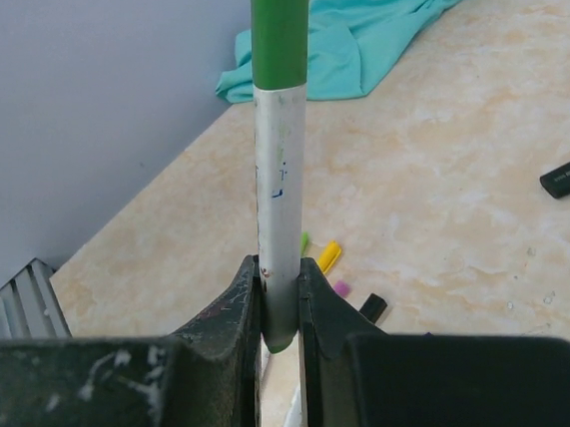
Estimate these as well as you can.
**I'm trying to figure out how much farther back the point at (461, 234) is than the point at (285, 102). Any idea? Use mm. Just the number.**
234

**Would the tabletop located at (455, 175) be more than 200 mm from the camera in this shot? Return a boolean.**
True

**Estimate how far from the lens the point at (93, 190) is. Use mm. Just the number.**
610

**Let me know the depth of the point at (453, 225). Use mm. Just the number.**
328

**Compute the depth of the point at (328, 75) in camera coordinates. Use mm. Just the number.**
523

